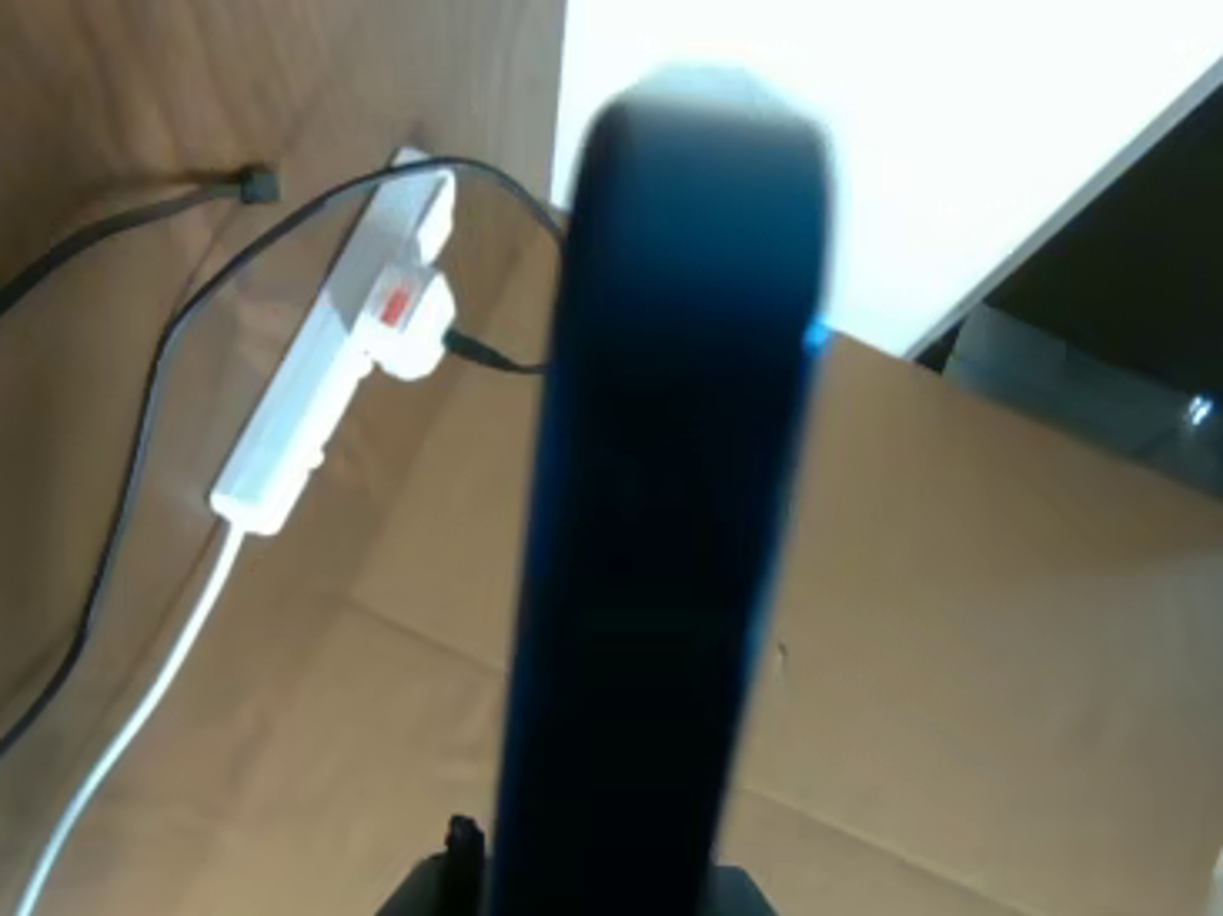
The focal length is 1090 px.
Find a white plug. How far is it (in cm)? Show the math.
Position in the image: (379, 315)
Edges: (266, 532), (455, 185)
Size in the image = sqrt((455 - 266)**2 + (532 - 185)**2) = 395 px
Actual size ~ 20.0 cm
Distance from the camera = focal length * actual size / size in the image = 1090 * 20.0 / 395 = 55.2 cm
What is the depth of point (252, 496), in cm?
51.1
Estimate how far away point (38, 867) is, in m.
0.501
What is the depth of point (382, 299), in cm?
51.2
